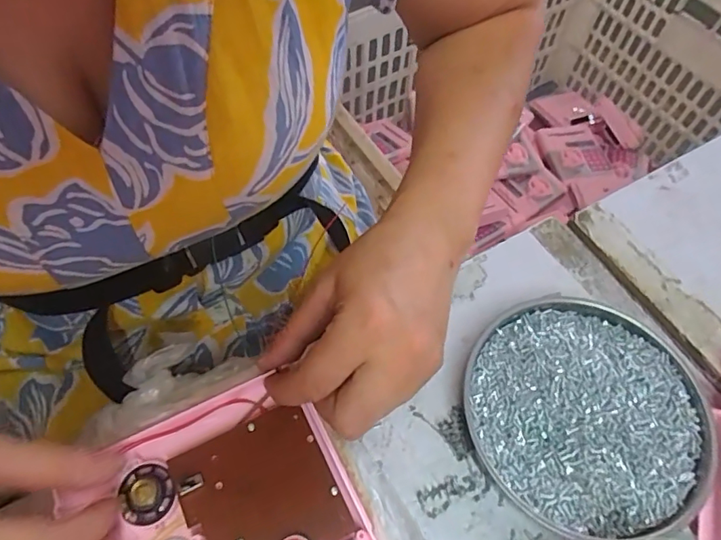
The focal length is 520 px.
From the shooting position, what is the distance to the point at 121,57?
0.634ft

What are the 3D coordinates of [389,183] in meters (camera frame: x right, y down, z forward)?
(0.041, -0.122, 0.735)

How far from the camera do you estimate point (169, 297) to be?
0.336 metres

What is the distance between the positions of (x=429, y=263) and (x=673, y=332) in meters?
0.184

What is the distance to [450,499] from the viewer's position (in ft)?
0.986

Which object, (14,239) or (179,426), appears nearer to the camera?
(14,239)

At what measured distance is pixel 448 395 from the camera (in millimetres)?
328

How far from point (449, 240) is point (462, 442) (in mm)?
121

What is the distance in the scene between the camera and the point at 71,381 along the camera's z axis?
0.374m

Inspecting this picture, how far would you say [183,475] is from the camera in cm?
26.4

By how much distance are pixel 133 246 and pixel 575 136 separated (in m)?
1.167

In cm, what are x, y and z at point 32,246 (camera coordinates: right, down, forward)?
(-14.3, -1.0, 22.0)

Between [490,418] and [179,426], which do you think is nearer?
[179,426]

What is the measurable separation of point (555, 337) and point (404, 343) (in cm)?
12.2

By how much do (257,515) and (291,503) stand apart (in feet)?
0.058

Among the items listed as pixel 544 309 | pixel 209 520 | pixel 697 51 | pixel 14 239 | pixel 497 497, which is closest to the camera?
pixel 14 239

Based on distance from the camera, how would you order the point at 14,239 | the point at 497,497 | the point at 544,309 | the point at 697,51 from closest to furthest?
the point at 14,239, the point at 497,497, the point at 544,309, the point at 697,51

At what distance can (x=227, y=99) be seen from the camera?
0.734ft

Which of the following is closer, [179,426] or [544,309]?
[179,426]

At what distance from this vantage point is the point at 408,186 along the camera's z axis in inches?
11.88

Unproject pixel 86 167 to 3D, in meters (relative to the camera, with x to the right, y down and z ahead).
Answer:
(-0.114, -0.042, 0.210)

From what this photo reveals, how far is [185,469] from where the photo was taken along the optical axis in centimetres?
26.5
